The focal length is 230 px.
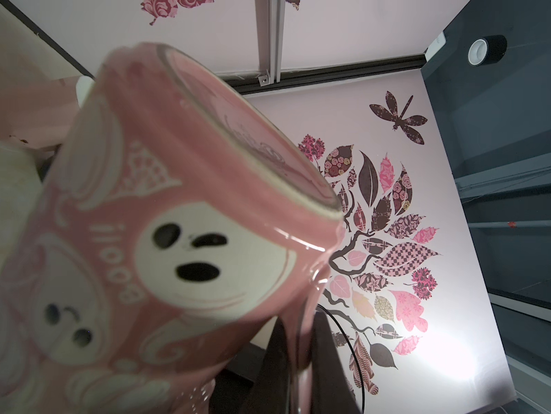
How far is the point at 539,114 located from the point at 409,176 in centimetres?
195.4

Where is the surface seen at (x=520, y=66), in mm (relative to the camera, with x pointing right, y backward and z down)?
(2003, -1669, -1071)

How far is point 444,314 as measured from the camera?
0.675 m

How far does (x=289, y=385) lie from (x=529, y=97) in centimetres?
272.8

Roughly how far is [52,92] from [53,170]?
342 mm

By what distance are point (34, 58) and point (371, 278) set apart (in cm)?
84.3

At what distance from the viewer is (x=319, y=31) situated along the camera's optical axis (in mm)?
576

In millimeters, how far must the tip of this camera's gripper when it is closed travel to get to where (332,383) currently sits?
39

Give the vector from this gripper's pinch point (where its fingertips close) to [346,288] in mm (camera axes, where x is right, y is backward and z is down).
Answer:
(206, -579, 179)

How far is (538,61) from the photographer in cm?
154.3

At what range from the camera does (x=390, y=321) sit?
26.32 inches

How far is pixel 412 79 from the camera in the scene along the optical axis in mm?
760

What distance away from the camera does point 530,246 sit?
1.887 m

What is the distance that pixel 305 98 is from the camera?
74.0cm

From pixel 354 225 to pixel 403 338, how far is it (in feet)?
1.110

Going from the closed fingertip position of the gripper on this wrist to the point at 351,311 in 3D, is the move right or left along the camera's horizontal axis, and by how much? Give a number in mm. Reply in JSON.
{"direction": "right", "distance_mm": 216}

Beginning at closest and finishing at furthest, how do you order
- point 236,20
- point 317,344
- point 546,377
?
point 317,344, point 236,20, point 546,377

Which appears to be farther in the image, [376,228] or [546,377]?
[546,377]

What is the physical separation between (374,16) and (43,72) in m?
0.706

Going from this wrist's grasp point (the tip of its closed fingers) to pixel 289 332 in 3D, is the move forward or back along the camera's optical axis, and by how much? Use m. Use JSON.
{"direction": "back", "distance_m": 0.017}

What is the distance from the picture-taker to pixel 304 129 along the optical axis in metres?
0.728

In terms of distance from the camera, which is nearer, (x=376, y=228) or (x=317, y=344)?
(x=317, y=344)

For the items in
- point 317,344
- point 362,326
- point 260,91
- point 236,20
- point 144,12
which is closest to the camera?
point 317,344

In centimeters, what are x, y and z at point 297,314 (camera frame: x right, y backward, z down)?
(0.8, -8.0, 3.4)

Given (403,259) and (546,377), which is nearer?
(403,259)

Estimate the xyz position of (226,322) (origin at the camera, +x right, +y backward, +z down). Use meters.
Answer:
(-0.015, -0.073, 0.033)

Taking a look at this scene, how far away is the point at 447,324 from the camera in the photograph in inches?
26.43
